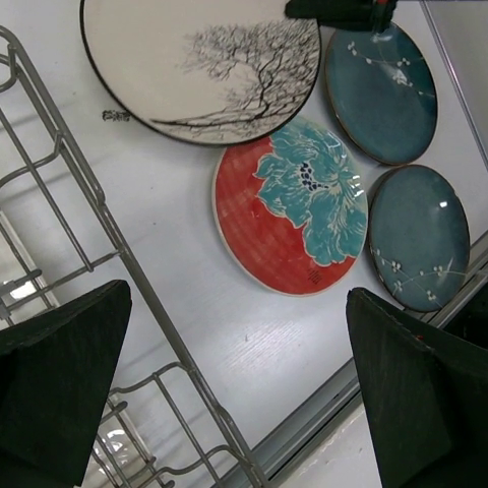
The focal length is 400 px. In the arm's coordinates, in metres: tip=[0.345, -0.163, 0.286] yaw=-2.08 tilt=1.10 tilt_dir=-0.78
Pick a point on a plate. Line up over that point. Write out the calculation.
Plate: at (209, 71)
Spot straight below the gripper: (139, 298)
Offset right in the picture ≈ 0.056 m
Offset up in the picture ≈ 0.206 m
Picture right, in the arm's axes = (cos(yaw), sin(yaw)) = (cos(-2.08), sin(-2.08)) = (-0.487, -0.873)
Picture up, in the arm's axes = (-sin(yaw), cos(yaw)) = (0.873, -0.487)
Move = offset right × picture right + offset up × picture up = 0.056 × (-0.487, -0.873) + 0.206 × (0.873, -0.487) = (0.153, -0.149) m
Goal = tip + move = (0.345, -0.163) + (0.153, -0.149) = (0.498, -0.312) m
Length of the move = √(0.153² + (-0.149)²) = 0.214 m
Lined up before moving (within 0.02 m)? 0.214 ≥ 0.02, so no
